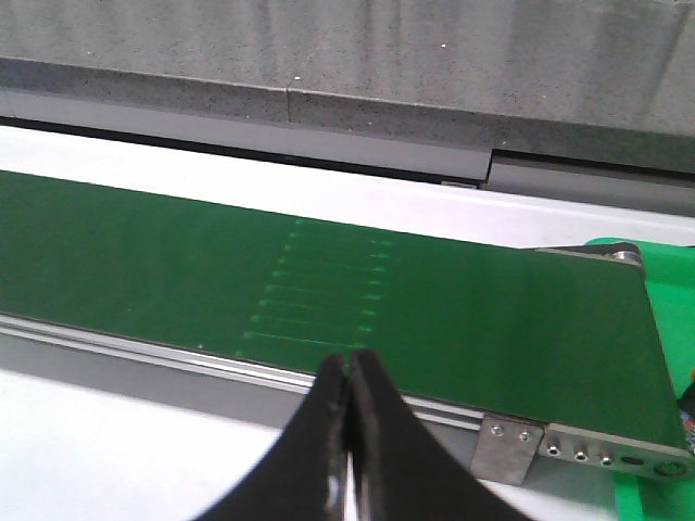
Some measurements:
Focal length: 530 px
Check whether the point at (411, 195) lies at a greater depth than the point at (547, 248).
Yes
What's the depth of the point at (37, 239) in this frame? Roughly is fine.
42 centimetres
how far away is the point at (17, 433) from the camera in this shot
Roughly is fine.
37 centimetres
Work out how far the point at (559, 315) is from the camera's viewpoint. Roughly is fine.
37 centimetres
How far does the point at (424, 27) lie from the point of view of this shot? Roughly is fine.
71 centimetres
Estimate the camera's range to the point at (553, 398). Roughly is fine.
32 centimetres
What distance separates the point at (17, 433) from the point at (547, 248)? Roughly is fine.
41 centimetres
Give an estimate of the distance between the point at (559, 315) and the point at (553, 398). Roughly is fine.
7 centimetres
